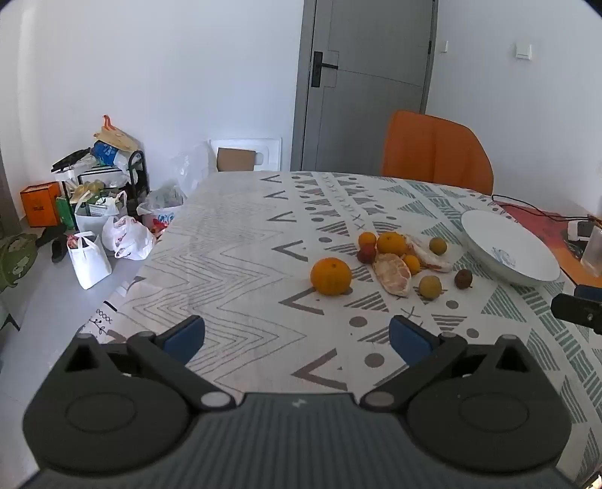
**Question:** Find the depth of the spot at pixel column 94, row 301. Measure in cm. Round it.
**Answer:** 118 cm

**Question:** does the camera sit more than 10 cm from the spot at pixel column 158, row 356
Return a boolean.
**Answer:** False

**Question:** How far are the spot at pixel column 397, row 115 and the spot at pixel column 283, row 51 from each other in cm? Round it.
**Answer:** 104 cm

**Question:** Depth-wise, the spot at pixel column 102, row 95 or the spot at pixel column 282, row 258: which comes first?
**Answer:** The spot at pixel column 282, row 258

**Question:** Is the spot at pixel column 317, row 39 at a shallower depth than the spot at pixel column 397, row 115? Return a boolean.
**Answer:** False

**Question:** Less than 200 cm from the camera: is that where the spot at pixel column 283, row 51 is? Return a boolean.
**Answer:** True

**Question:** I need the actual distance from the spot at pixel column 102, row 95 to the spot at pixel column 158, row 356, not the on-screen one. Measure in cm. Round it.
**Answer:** 208 cm

